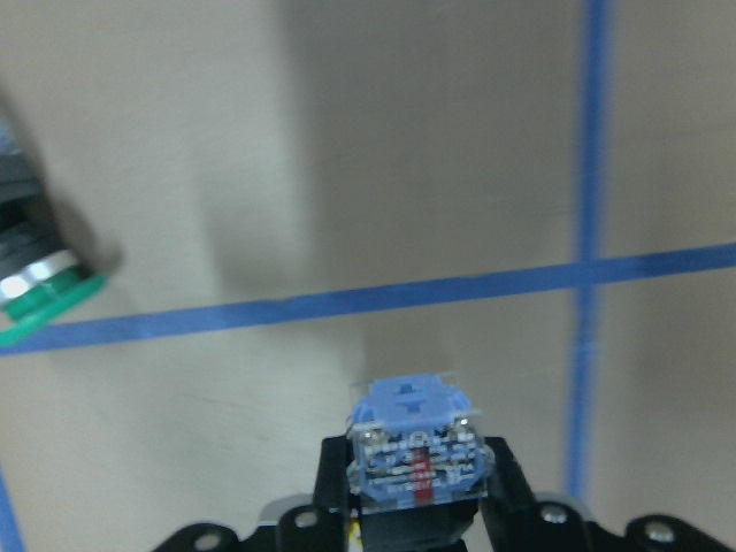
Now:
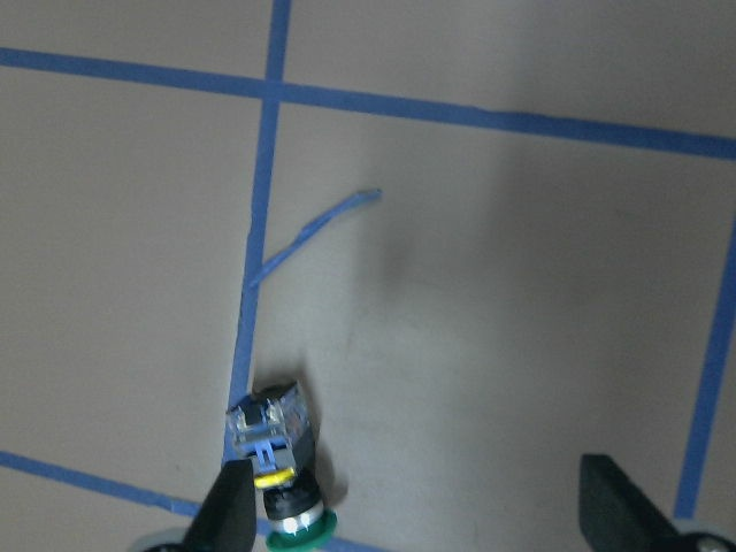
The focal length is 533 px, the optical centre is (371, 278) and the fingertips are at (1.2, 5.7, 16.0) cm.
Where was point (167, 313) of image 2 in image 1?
out of view
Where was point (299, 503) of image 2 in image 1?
[18, 248]
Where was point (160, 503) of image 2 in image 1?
out of view
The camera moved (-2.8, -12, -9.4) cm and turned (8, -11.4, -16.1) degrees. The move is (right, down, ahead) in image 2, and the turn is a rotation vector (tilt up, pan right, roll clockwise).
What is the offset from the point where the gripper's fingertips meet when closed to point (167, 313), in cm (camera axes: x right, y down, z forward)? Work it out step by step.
In image 1: out of view, so can't triangulate
Depth by eye ≈ 30.3 cm
Right of the camera = (x - centre x) · depth / focal length = (167 - 371) · 30.3 / 533 = -11.6 cm
Down from the camera = (y - centre y) · depth / focal length = (313 - 278) · 30.3 / 533 = 2.0 cm
Offset = (right, down, depth) - fingertips = (-11.6, 2.0, 30.3) - (1.2, 5.7, 16.0) = (-12.8, -3.7, 14.3) cm
If I closed now, would that point be between the fingertips? no
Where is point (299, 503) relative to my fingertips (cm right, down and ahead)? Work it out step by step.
In image 1: (18, 248)
Lens distortion: small
Corrected for the turn = (18, 248) rotated by (-8, 11.4, 16.1) degrees = (165, 248)
Shift in y = 248 - 503 = -255 px
Pixels from centre = 248 - 278 = -30 px
Depth = (focal length · move down - pixels from centre · move ahead) / shift = (533 · (-12) - (-30) · (-9.4)) / (-255) = (-6396 - 282) / (-255) = -6678 / (-255) = 26.2 cm
Right of the camera = (x - centre x) · depth / focal length = (299 - 371) · 26.2 / 533 = -3.5 cm
Down from the camera = (y - centre y) · depth / focal length = (503 - 278) · 26.2 / 533 = 11.1 cm
Offset = (right, down, depth) - fingertips = (-3.5, 11.1, 26.2) - (1.2, 5.7, 16.0) = (-4.7, 5.4, 10.2) cm
If I closed now, would that point be between the fingertips? no
